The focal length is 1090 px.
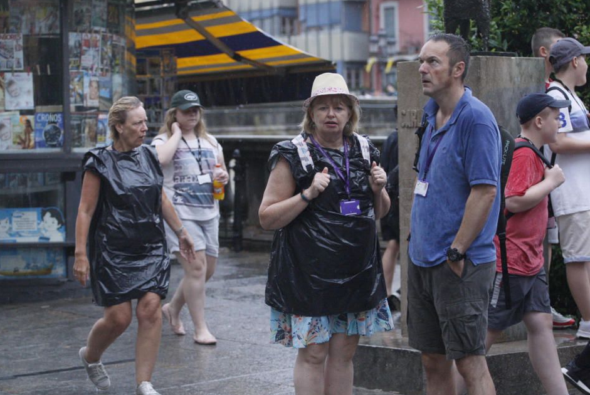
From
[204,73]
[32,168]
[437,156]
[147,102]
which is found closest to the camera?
[437,156]

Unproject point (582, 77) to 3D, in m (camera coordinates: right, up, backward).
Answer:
(1.80, 0.75, -6.85)

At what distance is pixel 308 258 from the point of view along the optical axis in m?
5.06

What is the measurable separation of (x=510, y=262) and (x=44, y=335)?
417cm

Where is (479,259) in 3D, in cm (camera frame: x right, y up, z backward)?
(80, -27, -470)

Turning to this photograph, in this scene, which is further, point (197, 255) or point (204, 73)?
point (204, 73)

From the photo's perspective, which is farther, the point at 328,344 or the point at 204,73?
the point at 204,73

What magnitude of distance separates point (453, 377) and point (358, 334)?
491 mm

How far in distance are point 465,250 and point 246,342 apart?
3.67 m

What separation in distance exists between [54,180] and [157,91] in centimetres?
255

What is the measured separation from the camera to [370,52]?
73.3m

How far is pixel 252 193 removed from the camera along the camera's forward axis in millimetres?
14855

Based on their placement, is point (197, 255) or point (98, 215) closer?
point (98, 215)

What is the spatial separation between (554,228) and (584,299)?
47 centimetres

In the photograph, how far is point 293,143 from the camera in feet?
16.7

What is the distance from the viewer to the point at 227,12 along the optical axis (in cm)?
1336

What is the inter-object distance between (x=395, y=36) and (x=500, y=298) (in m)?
68.5

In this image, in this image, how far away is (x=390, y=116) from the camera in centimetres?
3670

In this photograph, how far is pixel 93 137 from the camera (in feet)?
34.2

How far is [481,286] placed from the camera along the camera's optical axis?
15.5 ft

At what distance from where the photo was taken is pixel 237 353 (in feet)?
24.9

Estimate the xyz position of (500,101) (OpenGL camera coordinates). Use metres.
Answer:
(1.21, 0.56, -6.45)

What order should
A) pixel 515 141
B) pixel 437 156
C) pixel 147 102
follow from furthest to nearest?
pixel 147 102
pixel 515 141
pixel 437 156
